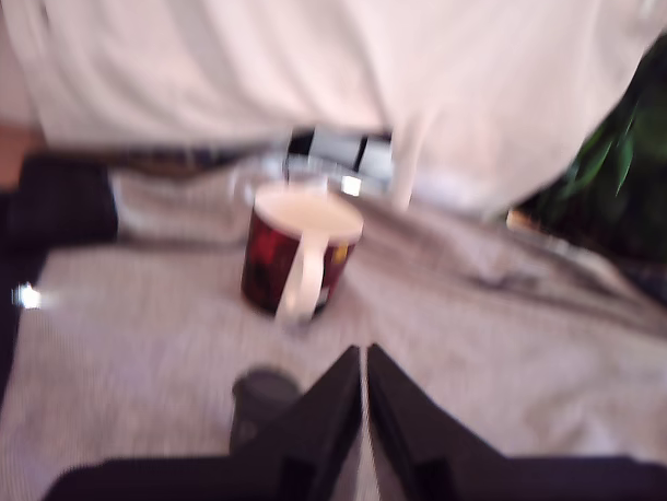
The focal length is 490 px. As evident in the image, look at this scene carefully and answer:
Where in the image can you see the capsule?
(262, 400)

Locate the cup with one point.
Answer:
(301,253)

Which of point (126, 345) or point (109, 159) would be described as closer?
point (126, 345)

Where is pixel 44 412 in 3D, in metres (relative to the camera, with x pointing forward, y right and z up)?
(0.246, -0.141, -0.079)

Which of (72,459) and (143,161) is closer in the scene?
(72,459)

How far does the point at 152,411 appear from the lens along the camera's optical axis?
0.860ft

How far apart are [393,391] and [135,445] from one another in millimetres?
192

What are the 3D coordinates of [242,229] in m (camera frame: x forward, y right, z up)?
(0.434, -0.080, 0.019)

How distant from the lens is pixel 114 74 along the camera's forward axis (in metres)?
0.45

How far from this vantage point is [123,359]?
284mm

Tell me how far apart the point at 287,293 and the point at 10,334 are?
16.1 cm

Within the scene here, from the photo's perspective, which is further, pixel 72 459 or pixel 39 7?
pixel 39 7

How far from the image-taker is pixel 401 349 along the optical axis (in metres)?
0.36

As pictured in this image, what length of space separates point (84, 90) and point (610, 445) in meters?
0.52

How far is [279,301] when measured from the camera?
1.141ft

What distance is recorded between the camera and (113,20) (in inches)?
16.65

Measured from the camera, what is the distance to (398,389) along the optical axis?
0.336 ft

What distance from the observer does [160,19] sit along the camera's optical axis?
42.6 centimetres

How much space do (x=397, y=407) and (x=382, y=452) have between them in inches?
0.51
